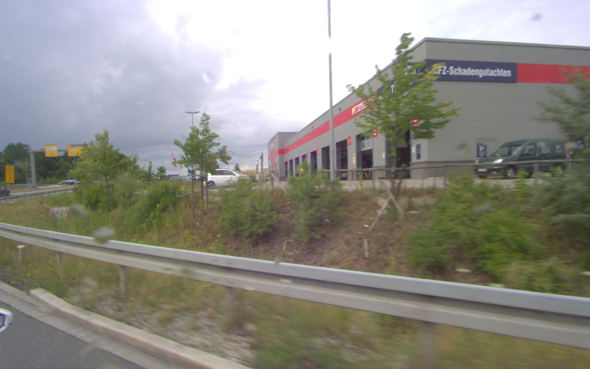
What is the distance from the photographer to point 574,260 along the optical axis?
654 cm

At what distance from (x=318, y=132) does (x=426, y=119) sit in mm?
28453

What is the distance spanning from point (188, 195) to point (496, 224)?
1335 centimetres

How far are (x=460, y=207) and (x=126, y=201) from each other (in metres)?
19.1

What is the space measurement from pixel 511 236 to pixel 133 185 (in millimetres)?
20277

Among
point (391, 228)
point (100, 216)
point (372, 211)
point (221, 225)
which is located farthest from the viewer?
point (100, 216)

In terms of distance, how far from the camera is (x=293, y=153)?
170ft

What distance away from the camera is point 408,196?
10.4 metres

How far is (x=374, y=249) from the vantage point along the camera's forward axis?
8.34m

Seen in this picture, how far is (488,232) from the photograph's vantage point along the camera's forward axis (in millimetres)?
6530

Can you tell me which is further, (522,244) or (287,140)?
(287,140)

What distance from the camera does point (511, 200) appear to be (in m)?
8.25

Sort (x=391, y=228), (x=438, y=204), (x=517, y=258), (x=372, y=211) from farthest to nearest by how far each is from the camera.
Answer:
(x=372, y=211) → (x=391, y=228) → (x=438, y=204) → (x=517, y=258)

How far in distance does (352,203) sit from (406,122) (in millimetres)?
3372

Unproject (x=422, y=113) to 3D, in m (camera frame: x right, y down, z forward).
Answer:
(3.45, -1.85, 8.63)

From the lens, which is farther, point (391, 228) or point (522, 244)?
point (391, 228)

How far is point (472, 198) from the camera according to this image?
7808 mm

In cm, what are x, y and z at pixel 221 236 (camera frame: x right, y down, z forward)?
(-297, 201, 1270)

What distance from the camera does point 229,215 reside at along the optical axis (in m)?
11.4

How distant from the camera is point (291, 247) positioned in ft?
34.3

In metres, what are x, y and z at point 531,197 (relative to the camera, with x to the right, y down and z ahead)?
(6.34, 0.33, 8.50)

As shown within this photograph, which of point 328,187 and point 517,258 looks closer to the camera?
point 517,258

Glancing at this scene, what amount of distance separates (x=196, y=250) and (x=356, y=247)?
646 cm
